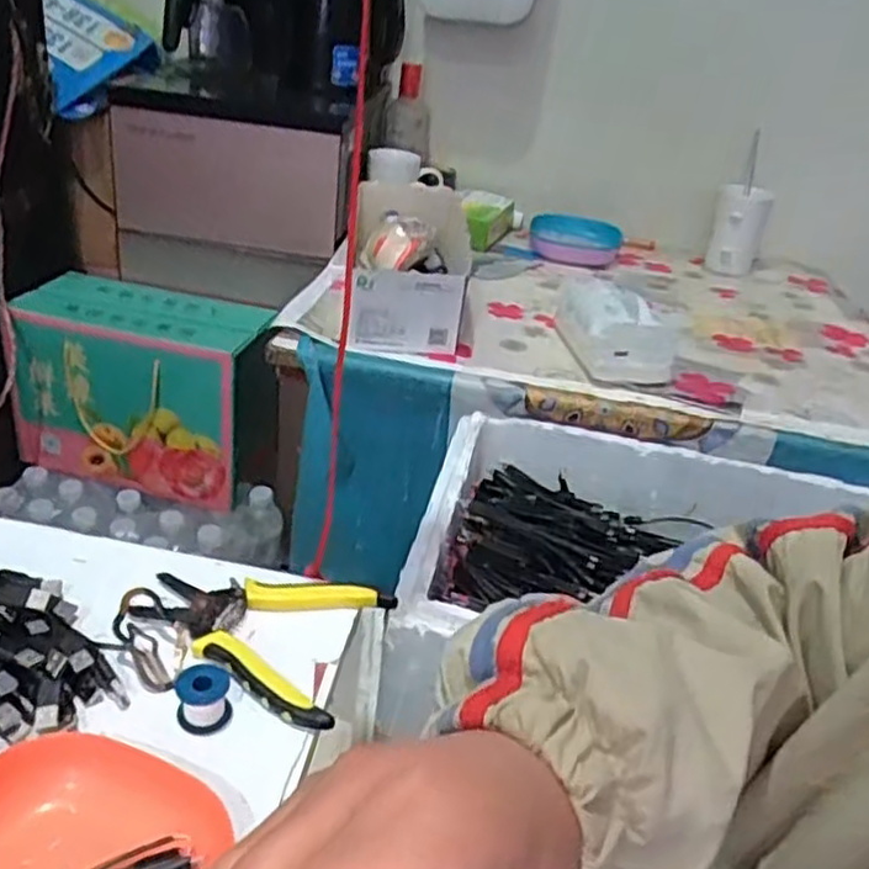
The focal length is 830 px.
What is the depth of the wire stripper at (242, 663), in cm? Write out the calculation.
Edge pixels: (115, 617), (334, 726)
Real size ≈ 15.9 cm
Size in pixels = √((334 − 115)² + (726 − 617)²) = 245 px
Depth = focal length × real size / size in pixels = 830 × 15.9 / 245 = 53.9 cm
